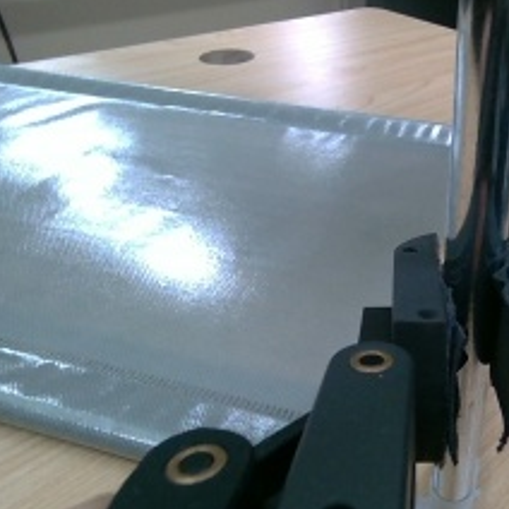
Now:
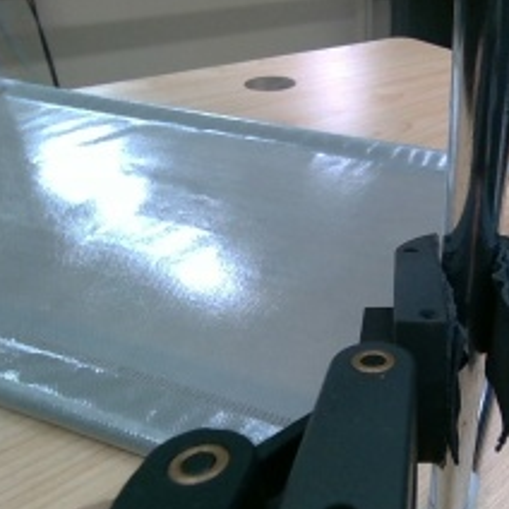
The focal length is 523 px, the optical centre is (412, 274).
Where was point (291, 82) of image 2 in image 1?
[250, 55]
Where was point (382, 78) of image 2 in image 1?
[347, 49]
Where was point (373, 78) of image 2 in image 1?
[337, 49]
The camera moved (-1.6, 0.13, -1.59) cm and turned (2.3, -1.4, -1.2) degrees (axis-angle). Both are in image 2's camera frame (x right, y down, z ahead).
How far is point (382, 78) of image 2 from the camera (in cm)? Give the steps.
Same point in image 1: (347, 49)
Lens distortion: small
Without the rotation = (347, 49) rotated by (-2.3, 1.4, 1.2) degrees = (365, 73)
Shift in x = 365 - 382 = -17 px
Pixels from centre = 365 - 412 = -47 px
Depth = (focal length · move right - pixels from centre · move ahead) / shift = (523 · (-1.6) - (-47) · (-1.59)) / (-17) = (-836.8 - 74.73) / (-17) = -911.53 / (-17) = 53.6 cm
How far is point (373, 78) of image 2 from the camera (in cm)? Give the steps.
Same point in image 1: (337, 49)
Lens distortion: small
Without the rotation = (337, 49) rotated by (-2.3, 1.4, 1.2) degrees = (356, 73)
Shift in x = 356 - 373 = -17 px
Pixels from centre = 356 - 412 = -56 px
Depth = (focal length · move right - pixels from centre · move ahead) / shift = (523 · (-1.6) - (-56) · (-1.59)) / (-17) = (-836.8 - 89.04) / (-17) = -925.84 / (-17) = 54.5 cm
